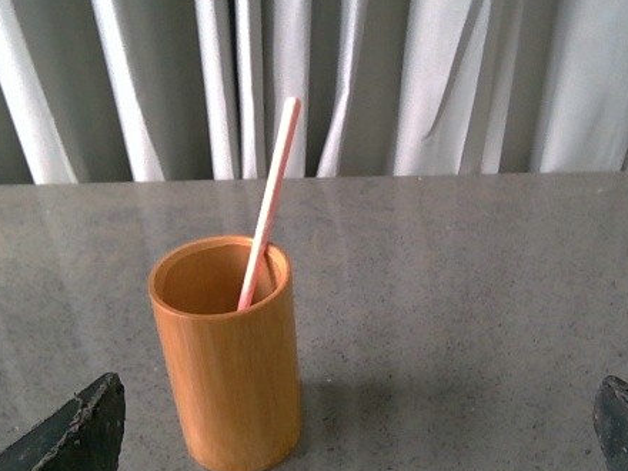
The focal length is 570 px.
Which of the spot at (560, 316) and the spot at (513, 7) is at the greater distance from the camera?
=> The spot at (513, 7).
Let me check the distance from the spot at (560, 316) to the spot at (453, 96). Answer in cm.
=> 29.0 cm.
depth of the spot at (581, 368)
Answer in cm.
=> 42.6 cm.
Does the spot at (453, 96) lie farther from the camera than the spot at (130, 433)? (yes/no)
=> Yes.
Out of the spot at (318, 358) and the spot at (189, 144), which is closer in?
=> The spot at (318, 358).
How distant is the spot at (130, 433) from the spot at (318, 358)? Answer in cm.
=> 14.8 cm.
